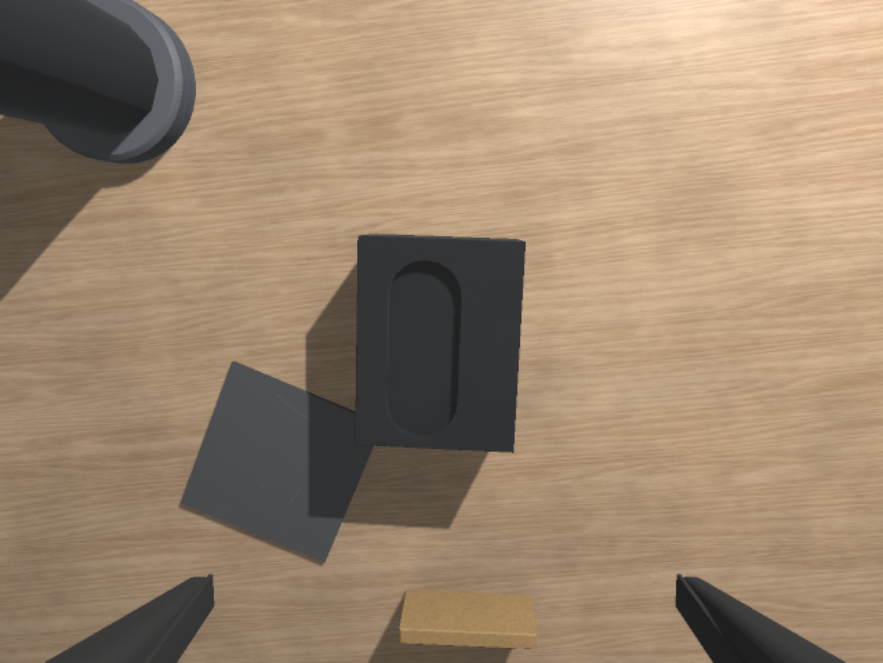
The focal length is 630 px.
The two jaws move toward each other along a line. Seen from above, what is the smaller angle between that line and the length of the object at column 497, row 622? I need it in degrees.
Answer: About 1°
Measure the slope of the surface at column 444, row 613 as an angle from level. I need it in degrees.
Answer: About 90°
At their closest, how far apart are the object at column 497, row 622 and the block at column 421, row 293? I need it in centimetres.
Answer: About 11.9 cm
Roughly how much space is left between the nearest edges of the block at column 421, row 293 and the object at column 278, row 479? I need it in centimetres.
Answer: About 0.5 cm
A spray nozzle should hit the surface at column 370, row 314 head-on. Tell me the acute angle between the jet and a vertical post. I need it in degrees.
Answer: About 0°
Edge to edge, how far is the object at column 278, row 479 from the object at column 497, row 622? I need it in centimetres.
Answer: About 5.6 cm
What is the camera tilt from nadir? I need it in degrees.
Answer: About 10°
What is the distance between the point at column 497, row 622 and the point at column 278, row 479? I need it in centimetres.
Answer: About 16.1 cm
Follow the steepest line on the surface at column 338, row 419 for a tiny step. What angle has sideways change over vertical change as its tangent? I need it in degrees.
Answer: About 90°
